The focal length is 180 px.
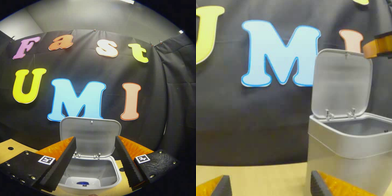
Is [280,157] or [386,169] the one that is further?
[280,157]

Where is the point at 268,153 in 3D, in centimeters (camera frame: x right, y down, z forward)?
(-11.2, 29.4, 75.4)

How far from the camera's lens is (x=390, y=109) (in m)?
1.003

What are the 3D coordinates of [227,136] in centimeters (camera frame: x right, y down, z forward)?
(-28.3, 18.8, 69.0)

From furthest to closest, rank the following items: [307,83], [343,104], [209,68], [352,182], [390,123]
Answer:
[307,83], [209,68], [343,104], [390,123], [352,182]

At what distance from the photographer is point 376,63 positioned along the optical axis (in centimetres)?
94.2

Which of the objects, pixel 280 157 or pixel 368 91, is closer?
pixel 368 91

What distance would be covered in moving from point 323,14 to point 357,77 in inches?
20.63

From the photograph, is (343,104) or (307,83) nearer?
(343,104)

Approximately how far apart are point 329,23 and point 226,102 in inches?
27.22

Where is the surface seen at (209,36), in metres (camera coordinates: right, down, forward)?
(-0.353, -0.310, 0.636)

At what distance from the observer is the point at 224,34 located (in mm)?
662

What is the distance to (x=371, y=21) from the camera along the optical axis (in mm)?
948

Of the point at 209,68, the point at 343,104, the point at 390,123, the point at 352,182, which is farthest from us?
the point at 209,68

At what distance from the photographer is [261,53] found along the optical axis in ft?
2.338

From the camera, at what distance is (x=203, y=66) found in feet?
2.094

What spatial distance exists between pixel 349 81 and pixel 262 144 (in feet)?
1.591

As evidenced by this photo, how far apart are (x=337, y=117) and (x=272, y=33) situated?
50.1cm

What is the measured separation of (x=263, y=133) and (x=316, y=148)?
0.363m

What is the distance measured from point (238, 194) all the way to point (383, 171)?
0.463 m

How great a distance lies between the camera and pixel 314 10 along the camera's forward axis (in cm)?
80.5

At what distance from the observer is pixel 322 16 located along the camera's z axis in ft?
2.697

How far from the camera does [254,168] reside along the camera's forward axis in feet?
2.316
